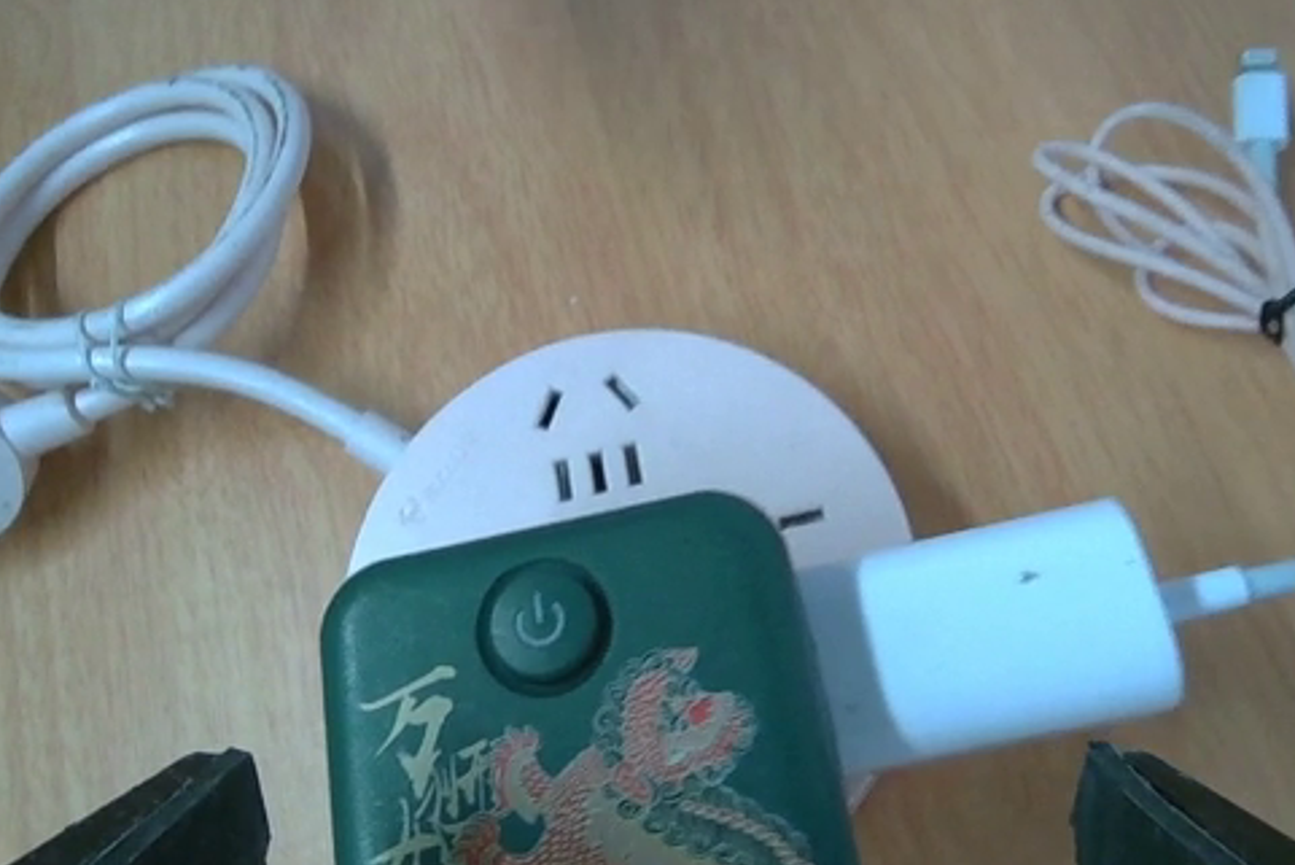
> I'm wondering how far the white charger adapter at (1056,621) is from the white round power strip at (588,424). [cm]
Around 9 cm.
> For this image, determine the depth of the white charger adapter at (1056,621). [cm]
Around 13 cm.
